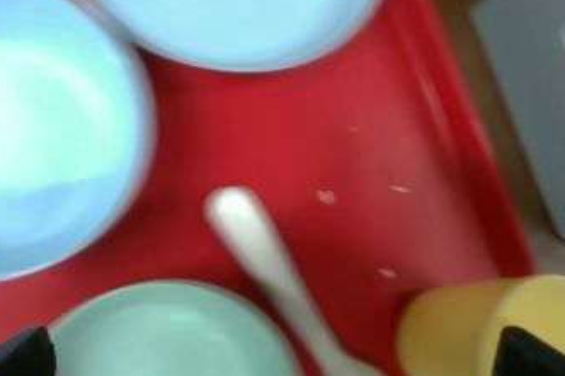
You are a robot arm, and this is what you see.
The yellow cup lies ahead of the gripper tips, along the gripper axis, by 11.9cm.
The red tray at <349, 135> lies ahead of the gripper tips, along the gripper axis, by 20.9cm.
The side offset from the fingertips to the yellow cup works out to 7.9cm to the right.
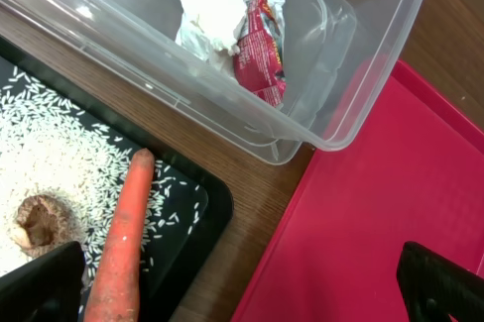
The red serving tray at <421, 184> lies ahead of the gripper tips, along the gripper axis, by 24.2cm.
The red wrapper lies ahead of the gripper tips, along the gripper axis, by 17.9cm.
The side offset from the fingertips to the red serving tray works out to 20.4cm to the right.
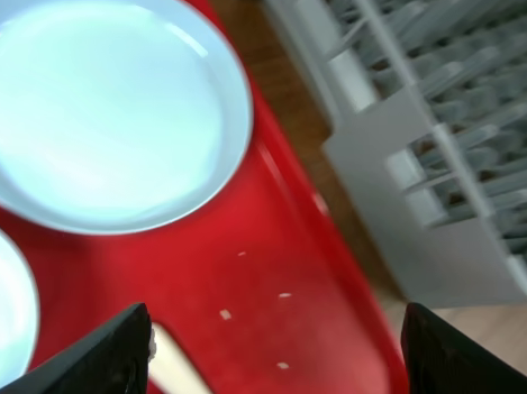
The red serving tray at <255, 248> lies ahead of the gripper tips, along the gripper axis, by 14.9cm.
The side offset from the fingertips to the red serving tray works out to 1.7cm to the left.
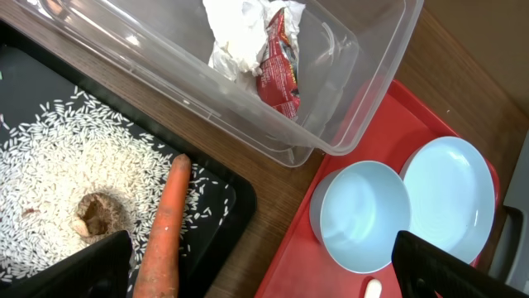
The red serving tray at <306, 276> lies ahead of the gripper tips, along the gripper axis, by 14.4cm.
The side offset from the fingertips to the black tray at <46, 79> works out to 19.0cm to the left.
